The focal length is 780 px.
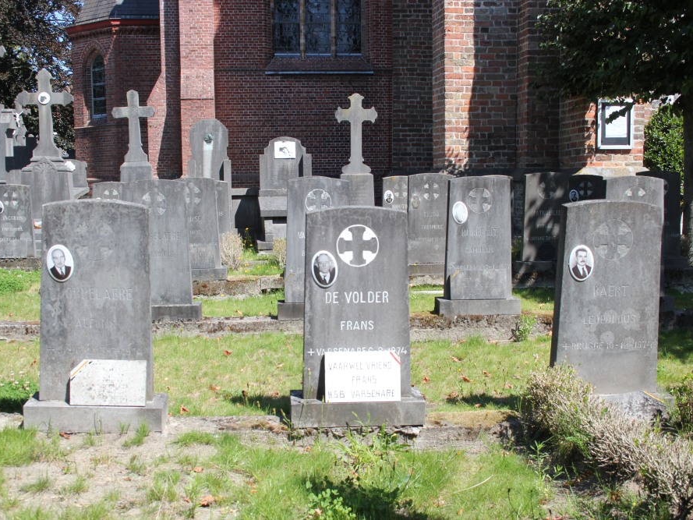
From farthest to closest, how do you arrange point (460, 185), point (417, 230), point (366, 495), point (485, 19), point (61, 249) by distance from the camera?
point (485, 19) > point (417, 230) > point (460, 185) > point (61, 249) > point (366, 495)

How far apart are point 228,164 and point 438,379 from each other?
12352 mm

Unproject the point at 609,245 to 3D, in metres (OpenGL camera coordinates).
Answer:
(1.66, 0.09, -4.95)

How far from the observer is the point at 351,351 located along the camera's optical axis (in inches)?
190

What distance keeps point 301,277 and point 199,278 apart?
2.18 meters

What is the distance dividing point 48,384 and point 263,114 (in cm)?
1686

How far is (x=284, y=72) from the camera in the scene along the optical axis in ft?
68.4

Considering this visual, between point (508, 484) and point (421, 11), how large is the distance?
18834 millimetres

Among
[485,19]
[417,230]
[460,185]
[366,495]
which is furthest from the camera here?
[485,19]

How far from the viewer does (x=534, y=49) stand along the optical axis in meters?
14.7

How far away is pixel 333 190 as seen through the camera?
8.89 meters

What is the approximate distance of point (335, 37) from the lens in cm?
2134

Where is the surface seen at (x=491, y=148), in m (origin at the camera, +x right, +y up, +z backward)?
(2.86, 2.20, -15.40)

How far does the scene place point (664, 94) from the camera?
32.5ft

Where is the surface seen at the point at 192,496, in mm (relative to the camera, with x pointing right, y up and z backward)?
(-743, -1142, -3785)

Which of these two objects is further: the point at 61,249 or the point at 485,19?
the point at 485,19

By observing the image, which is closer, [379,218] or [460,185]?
[379,218]

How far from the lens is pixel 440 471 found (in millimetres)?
4143

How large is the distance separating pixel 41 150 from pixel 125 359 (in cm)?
1339

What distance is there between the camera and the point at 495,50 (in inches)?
594

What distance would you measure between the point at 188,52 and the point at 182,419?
17.1 m

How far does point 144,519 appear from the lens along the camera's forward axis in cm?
360

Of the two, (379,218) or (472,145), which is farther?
(472,145)
